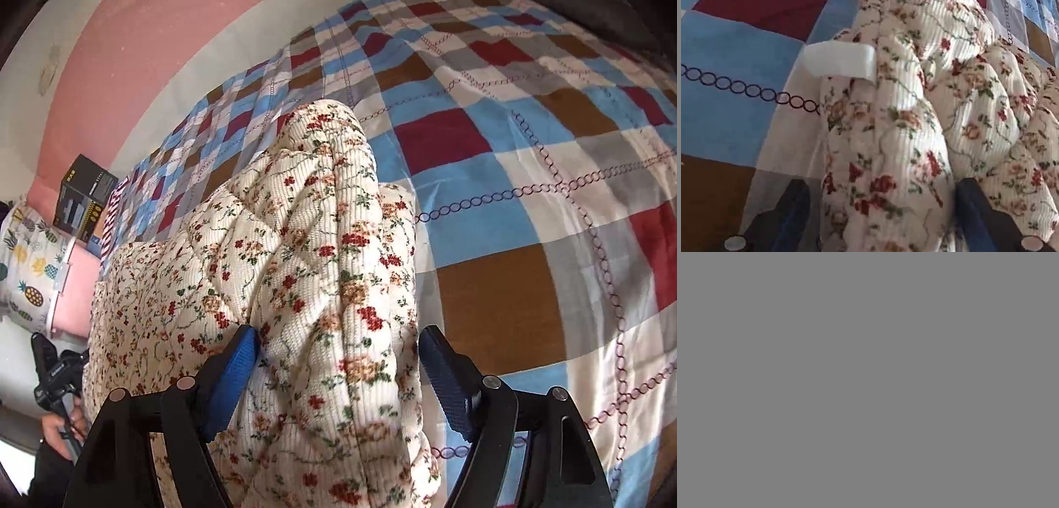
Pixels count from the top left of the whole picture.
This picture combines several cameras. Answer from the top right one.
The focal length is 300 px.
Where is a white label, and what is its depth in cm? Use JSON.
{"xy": [839, 60], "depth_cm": 10.2}
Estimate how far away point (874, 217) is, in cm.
8.2
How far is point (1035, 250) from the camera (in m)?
0.068
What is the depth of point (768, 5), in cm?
16.6
